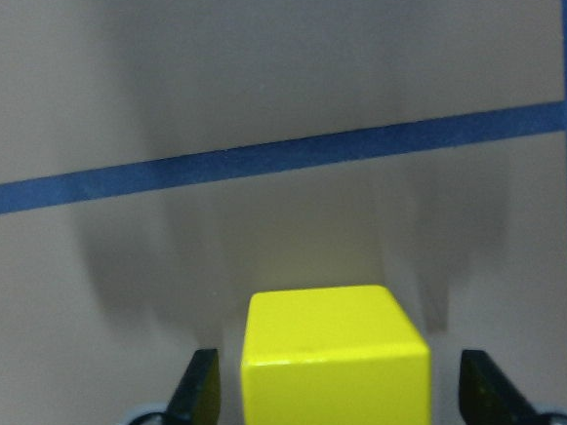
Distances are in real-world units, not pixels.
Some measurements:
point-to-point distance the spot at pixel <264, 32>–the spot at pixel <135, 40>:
43 mm
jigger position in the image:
no jigger visible
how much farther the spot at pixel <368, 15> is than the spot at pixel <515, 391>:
42 mm
